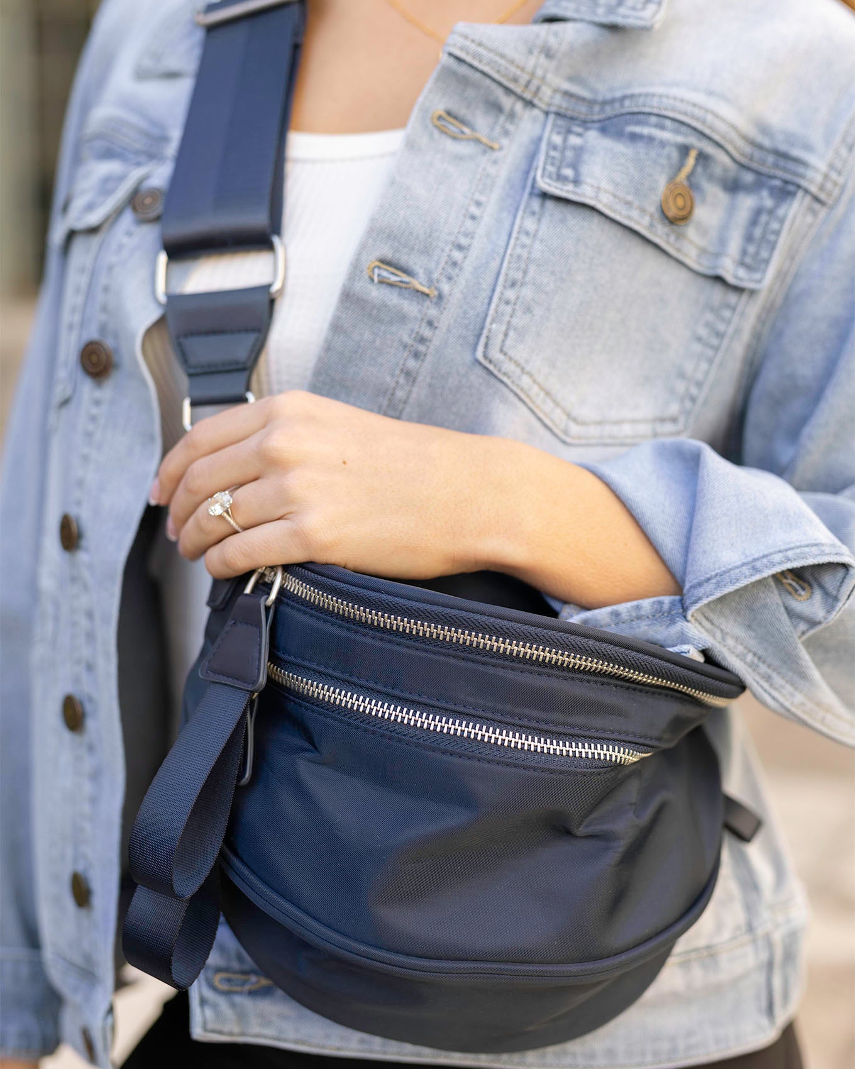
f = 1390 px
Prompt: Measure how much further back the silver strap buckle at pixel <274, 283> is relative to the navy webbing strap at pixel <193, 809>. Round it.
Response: 8 cm.

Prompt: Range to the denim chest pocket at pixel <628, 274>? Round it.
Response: 59 cm.

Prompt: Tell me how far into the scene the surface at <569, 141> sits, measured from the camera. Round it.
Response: 58 cm.

